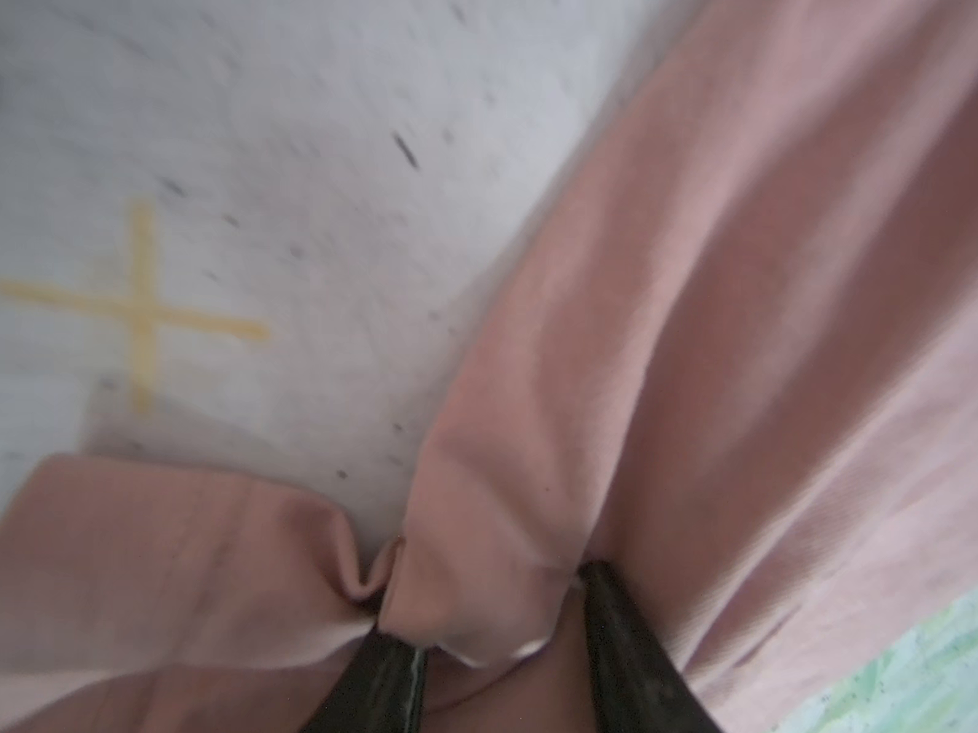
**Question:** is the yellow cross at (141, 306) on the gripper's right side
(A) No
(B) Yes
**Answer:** (A)

